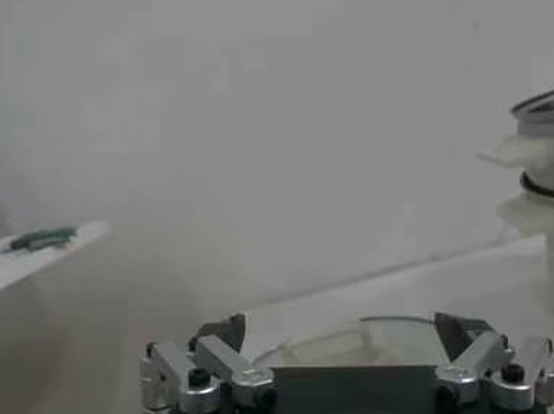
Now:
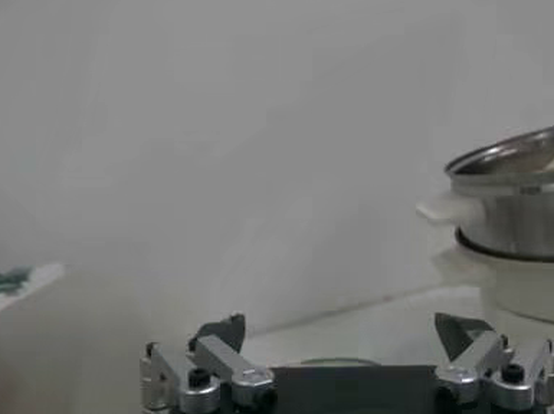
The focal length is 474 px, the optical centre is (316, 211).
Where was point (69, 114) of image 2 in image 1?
[107, 68]
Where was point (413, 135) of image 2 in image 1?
[465, 84]
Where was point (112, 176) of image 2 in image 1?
[152, 132]
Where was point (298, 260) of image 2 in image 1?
[342, 218]
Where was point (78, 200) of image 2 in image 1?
[118, 157]
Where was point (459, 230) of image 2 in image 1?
[526, 177]
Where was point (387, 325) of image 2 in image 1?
[437, 283]
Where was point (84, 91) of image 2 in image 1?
[121, 44]
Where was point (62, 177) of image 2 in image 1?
[102, 134]
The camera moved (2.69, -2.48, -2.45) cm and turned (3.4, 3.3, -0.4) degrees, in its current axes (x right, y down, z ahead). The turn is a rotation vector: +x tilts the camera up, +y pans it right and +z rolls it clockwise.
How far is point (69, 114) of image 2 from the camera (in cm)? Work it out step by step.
Same point in image 1: (107, 68)
Lens distortion: small
With the camera's turn undone = (107, 68) rotated by (-3.4, -3.3, 0.4) degrees = (78, 93)
Disparity in y = 93 - 114 = -21 px
Pixels from centre = 93 - 211 = -118 px
Depth = (focal length * move down - pixels from centre * move ahead) / disparity = (474 * (-2.48) - (-118) * (-2.45)) / (-21) = (-1175.52 - 289.1) / (-21) = -1464.62 / (-21) = 69.7 cm
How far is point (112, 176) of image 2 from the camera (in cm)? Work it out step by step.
Same point in image 1: (152, 132)
Lens distortion: small
With the camera's turn undone = (152, 132) rotated by (-3.4, -3.3, 0.4) degrees = (123, 158)
Disparity in y = 158 - 176 = -18 px
Pixels from centre = 158 - 211 = -53 px
Depth = (focal length * move down - pixels from centre * move ahead) / disparity = (474 * (-2.48) - (-53) * (-2.45)) / (-18) = (-1175.52 - 129.85) / (-18) = -1305.37 / (-18) = 72.5 cm
